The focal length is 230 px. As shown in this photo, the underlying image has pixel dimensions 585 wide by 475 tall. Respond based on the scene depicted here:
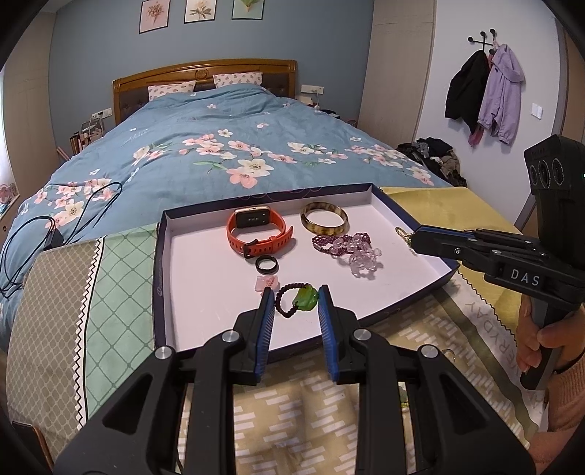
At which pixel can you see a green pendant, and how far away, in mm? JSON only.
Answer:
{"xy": [305, 298], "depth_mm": 122}

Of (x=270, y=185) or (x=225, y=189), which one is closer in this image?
(x=225, y=189)

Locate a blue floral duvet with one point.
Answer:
(227, 146)

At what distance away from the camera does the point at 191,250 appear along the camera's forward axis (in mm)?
230

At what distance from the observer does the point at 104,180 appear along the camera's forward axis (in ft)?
1.85

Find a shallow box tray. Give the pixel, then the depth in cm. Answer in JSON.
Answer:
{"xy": [205, 292], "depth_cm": 19.3}

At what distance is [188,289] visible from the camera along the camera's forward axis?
0.19 metres

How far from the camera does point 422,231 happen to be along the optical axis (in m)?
0.15

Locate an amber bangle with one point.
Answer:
[324,217]

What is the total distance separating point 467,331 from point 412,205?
0.775 ft

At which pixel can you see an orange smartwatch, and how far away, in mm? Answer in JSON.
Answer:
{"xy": [256, 230], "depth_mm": 265}

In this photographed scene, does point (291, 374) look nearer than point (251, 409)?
No

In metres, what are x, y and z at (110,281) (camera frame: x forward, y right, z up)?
(0.180, -0.201, -0.050)

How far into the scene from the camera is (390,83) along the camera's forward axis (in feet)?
5.77

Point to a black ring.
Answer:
(267, 264)

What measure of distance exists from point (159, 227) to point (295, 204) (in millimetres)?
173

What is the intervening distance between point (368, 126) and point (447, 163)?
123.5 centimetres

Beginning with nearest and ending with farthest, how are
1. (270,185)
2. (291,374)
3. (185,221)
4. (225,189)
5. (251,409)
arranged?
1. (251,409)
2. (291,374)
3. (185,221)
4. (225,189)
5. (270,185)

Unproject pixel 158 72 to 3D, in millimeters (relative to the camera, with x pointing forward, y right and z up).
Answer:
(1351, -1238, 1481)

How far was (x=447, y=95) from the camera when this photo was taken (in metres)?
1.16

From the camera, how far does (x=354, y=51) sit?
1828 millimetres

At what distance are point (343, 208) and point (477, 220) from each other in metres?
0.30

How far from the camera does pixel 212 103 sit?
1.39 m
